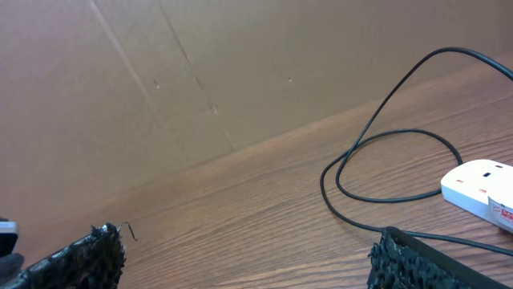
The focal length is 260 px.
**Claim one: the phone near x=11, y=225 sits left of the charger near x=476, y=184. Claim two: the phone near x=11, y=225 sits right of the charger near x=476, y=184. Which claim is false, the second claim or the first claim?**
The second claim

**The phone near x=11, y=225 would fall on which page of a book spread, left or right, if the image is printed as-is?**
Left

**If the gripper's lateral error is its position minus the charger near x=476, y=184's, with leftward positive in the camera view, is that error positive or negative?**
Positive

